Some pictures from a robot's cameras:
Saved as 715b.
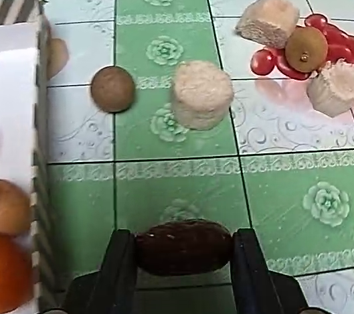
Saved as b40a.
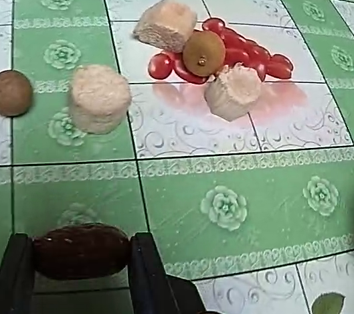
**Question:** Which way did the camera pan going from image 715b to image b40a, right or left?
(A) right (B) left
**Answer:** (A) right

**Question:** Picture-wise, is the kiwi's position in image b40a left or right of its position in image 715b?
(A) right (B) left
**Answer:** (B) left

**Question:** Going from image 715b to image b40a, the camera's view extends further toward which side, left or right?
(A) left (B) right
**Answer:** (B) right

